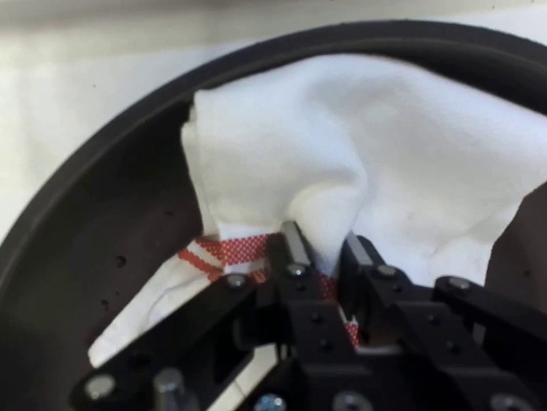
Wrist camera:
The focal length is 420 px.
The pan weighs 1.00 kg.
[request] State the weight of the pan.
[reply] 1.00 kg
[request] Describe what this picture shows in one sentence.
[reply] A black robotic gripper is pinching a white cloth with red patterned stripes inside a dark round pan.
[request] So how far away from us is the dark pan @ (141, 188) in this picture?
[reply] 17.5 centimeters
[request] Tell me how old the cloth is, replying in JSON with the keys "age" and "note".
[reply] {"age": null, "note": "The cloth's age can't be determined from the photo."}
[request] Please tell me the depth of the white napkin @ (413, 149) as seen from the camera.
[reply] 15.6 centimeters
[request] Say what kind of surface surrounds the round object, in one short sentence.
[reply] It is surrounded by a plain whitish surface.
